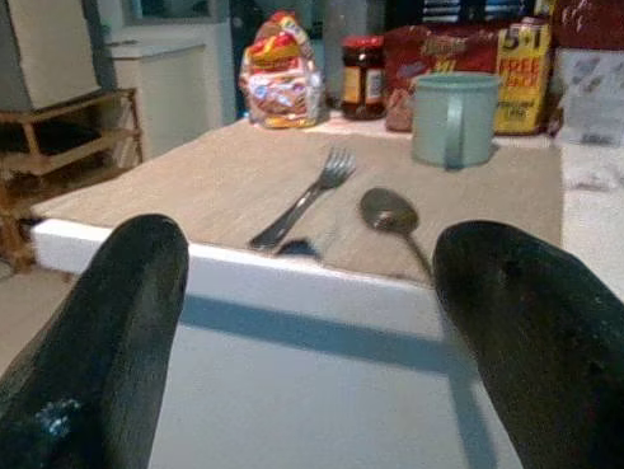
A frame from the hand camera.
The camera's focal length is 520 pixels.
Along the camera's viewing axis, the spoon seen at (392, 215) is 390 mm out.
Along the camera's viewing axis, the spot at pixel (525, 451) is 82 mm out.
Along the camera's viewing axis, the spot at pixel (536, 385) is 77 mm out.
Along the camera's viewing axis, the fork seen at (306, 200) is 428 mm out.
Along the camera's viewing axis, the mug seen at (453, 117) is 482 mm out.
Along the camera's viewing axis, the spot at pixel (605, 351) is 65 mm out.
